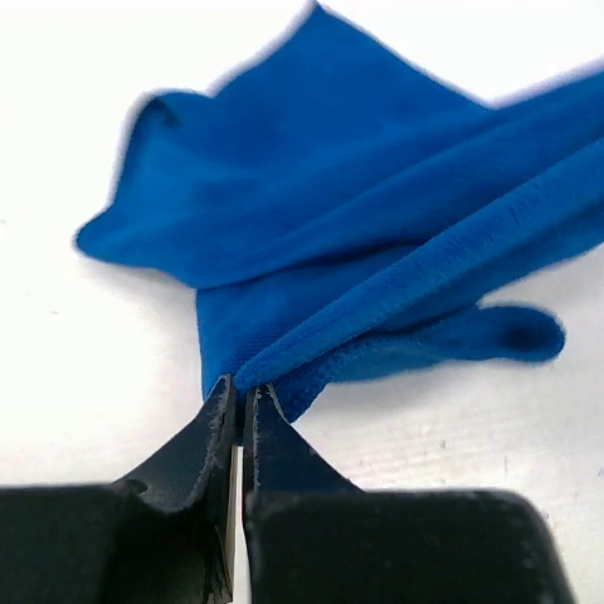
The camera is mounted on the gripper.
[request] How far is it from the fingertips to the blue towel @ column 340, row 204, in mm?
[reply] 136 mm
